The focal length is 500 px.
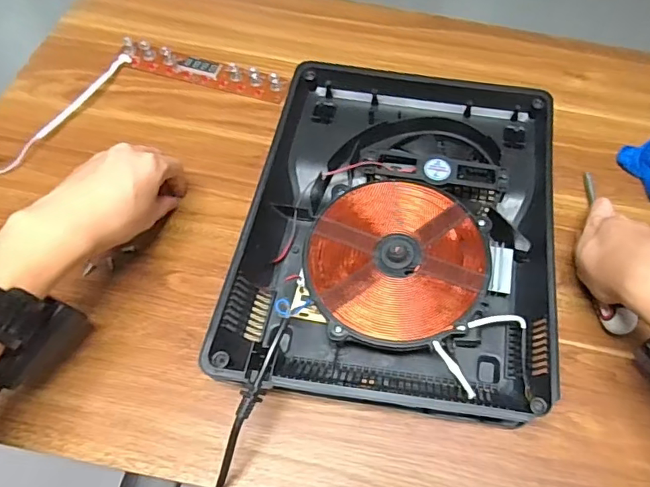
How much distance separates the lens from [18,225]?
0.399 m

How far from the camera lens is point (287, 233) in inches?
19.29

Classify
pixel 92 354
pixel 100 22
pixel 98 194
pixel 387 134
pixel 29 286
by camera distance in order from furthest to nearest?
pixel 100 22
pixel 387 134
pixel 92 354
pixel 98 194
pixel 29 286

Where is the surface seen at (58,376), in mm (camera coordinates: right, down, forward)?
(-221, 113, 468)

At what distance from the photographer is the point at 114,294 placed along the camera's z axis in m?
0.497

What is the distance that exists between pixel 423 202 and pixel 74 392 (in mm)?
337

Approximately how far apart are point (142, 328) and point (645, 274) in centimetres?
42.5

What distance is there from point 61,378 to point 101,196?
0.164 metres

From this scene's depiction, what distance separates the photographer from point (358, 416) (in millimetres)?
416

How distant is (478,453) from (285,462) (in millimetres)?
155

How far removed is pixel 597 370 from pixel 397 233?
0.220m

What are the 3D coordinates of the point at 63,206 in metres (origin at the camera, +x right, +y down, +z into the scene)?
(-0.190, -0.027, 0.411)

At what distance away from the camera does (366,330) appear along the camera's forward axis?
40.1 centimetres

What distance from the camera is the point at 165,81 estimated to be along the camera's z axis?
626 millimetres

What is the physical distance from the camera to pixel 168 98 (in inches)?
24.20

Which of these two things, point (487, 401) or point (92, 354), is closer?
point (487, 401)

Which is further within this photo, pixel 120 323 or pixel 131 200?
pixel 120 323

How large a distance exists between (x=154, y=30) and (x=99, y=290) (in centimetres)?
35.3

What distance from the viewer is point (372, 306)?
16.20 inches

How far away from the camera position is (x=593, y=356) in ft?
1.406

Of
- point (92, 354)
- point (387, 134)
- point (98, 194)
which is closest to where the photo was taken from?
point (98, 194)

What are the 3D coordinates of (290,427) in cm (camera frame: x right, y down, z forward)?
(-2.6, 15.0, 41.8)

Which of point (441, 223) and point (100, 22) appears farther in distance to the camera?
point (100, 22)
